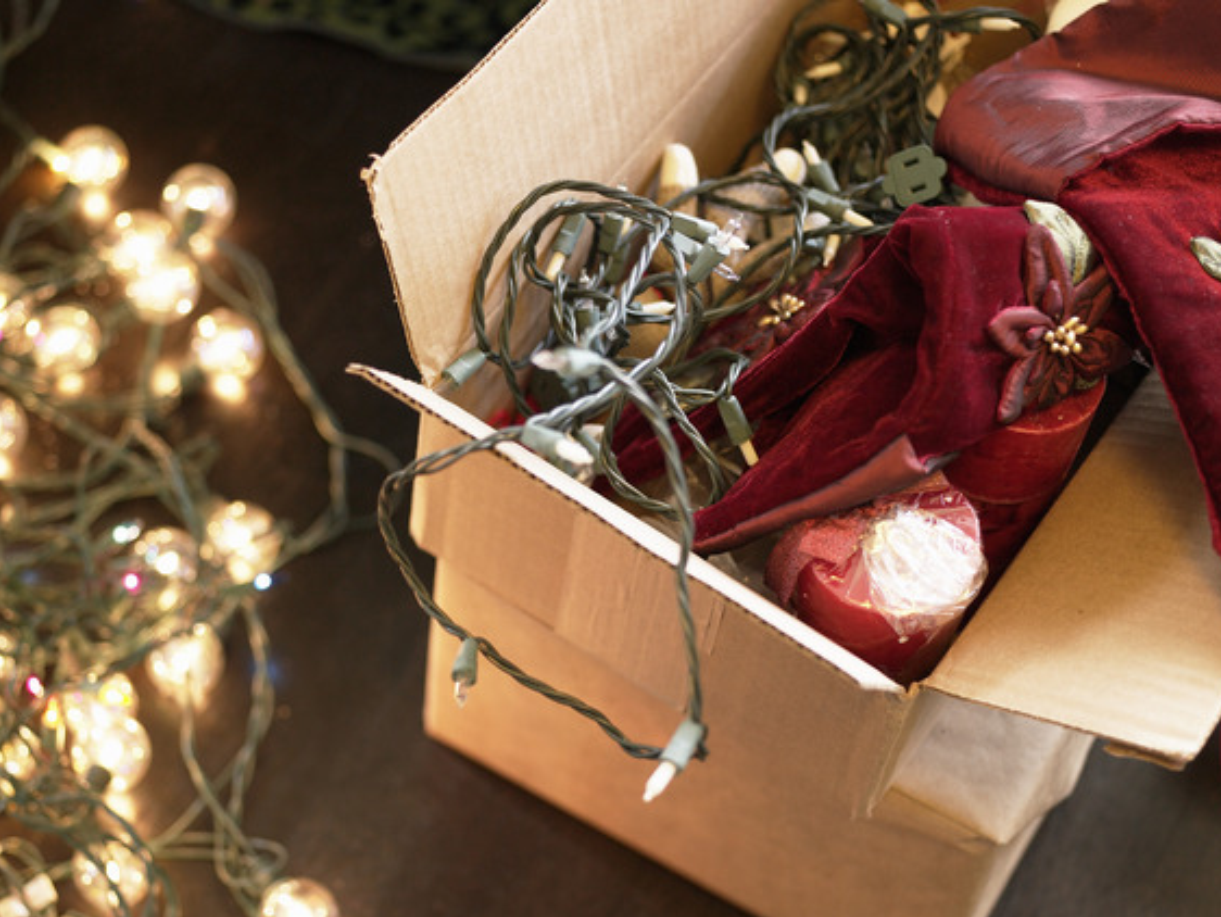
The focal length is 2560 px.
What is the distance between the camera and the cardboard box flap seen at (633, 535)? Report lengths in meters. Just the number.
0.994

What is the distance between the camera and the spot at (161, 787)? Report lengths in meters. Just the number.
1.240

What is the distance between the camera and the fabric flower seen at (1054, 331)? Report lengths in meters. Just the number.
1.019

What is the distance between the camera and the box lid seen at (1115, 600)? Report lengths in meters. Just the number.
1.032

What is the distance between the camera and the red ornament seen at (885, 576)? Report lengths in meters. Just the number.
1.019

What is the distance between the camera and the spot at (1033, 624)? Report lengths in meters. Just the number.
1.028

